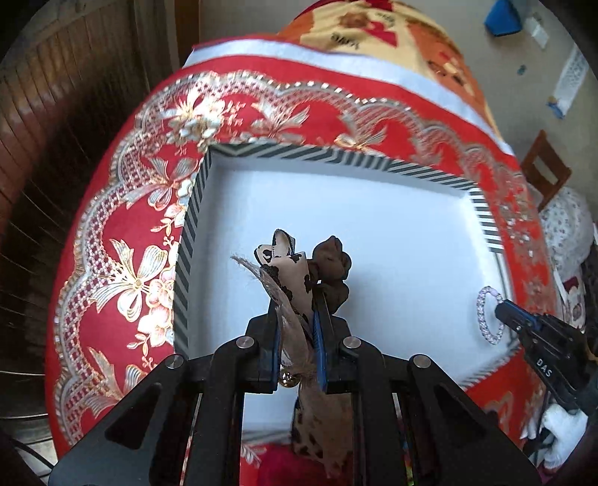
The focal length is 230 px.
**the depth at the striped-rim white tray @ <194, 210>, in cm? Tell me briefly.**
16.0 centimeters or so.

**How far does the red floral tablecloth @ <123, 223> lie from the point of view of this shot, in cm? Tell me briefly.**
17.5 centimeters or so.

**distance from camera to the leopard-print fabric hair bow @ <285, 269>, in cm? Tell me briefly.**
The camera is 11.5 centimeters from the leopard-print fabric hair bow @ <285, 269>.

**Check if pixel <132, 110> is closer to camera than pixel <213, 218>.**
Nope

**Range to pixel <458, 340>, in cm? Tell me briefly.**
Its depth is about 17.7 centimeters.

